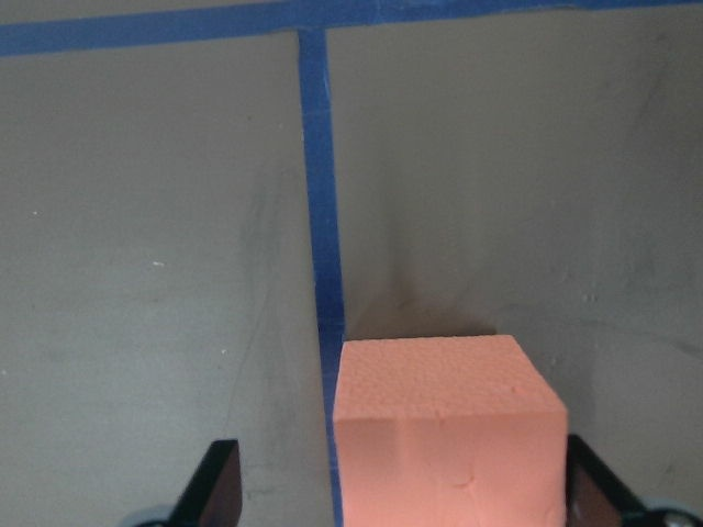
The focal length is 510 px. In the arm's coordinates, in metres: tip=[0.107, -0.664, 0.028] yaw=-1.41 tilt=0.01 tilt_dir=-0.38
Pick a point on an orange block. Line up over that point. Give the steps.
Orange block: pixel (445, 429)
Going straight down, the gripper lands at: (391, 448)
Gap right in the image ≈ 0.012 m
Gap up in the image ≈ 0.019 m
Image right, in the arm's axes = (cos(yaw), sin(yaw)) = (cos(-1.41), sin(-1.41)) = (0.160, -0.987)
Image up, in the arm's axes = (-sin(yaw), cos(yaw)) = (0.987, 0.160)
Move = gap right * image right + gap up * image up = 0.012 * (0.160, -0.987) + 0.019 * (0.987, 0.160) = (0.021, -0.009) m
New position = tip + move = (0.107, -0.664) + (0.021, -0.009) = (0.128, -0.673) m
Length of the move = sqrt(0.021^2 + (-0.009)^2) = 0.023 m
Lined up before the move (within 0.02 m)? 0.023 >= 0.02, so no
